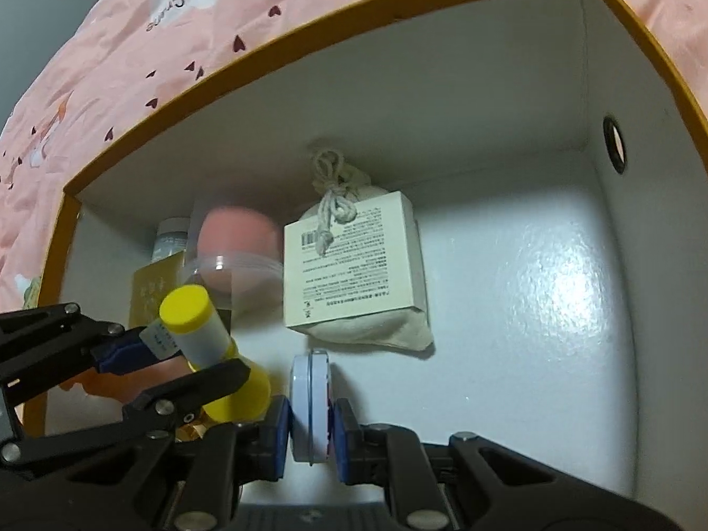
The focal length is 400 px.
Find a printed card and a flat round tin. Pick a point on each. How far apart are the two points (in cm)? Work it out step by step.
Printed card: pixel (354, 259), depth ≈ 19.0 cm
Flat round tin: pixel (310, 407), depth ≈ 13.6 cm
Gap across the image ≈ 6.2 cm
Depth gap = 19.0 − 13.6 = 5.4 cm
Distance = √(gap across the image² + depth gap²) = √(6.2² + 5.4²) = 8.2 cm
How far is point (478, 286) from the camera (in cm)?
18.0
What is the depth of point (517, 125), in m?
0.154
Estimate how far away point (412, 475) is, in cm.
7.3
